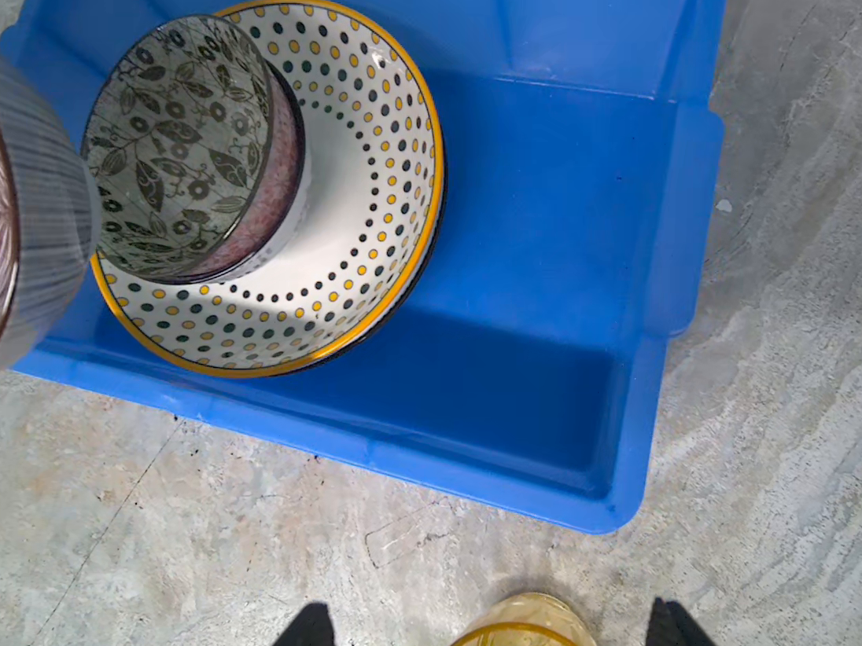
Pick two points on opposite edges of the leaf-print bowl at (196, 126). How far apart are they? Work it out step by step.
Real size ≈ 12.1 cm
Edges: (171, 21), (218, 280)
Size in the image = √((218 − 171)² + (280 − 21)²) = 263 px
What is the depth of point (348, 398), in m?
0.315
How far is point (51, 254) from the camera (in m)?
0.164
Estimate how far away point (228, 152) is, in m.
0.292
